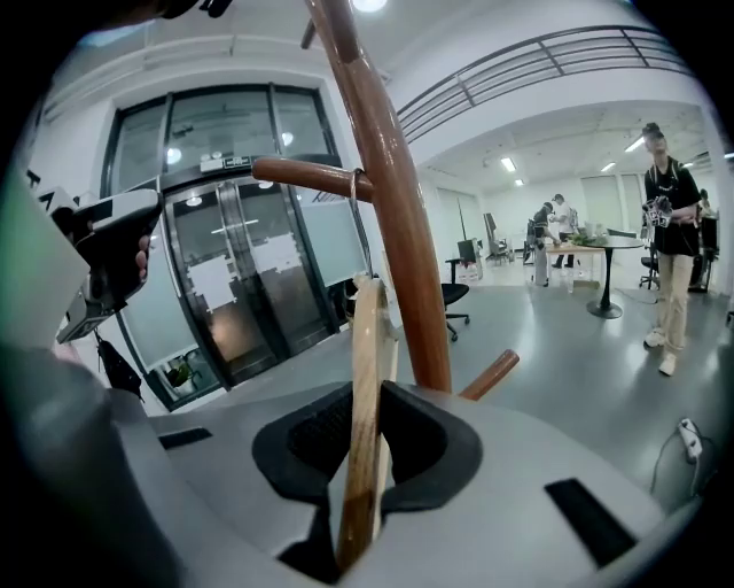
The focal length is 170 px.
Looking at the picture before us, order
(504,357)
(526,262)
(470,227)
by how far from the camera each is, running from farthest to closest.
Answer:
1. (470,227)
2. (526,262)
3. (504,357)

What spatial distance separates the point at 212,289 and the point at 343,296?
1.75 m

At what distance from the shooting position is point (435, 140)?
7.608ft

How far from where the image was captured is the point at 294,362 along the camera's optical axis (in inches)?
83.20

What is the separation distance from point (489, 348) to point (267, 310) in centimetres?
255.1

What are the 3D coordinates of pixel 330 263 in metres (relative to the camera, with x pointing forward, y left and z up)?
(2.627, 0.624, 0.496)

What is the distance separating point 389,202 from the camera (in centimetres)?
9.8

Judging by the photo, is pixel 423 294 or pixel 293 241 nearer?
pixel 423 294

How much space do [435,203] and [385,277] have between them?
2.62 metres

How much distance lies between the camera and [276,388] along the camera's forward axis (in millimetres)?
1611

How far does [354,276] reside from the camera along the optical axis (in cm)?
249.0

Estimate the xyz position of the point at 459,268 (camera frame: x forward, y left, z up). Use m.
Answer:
(4.320, -2.369, 0.733)

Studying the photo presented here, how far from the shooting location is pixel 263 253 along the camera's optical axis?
6.500 ft

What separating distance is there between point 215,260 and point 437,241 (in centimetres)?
425.7

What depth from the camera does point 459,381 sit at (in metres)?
1.15

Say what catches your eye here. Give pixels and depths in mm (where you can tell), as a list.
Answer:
- peg (303,176): 98 mm
- coat stand (396,231): 102 mm
- wooden hanger (368,346)

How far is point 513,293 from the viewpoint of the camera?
7.905 ft

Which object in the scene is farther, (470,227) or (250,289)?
(470,227)
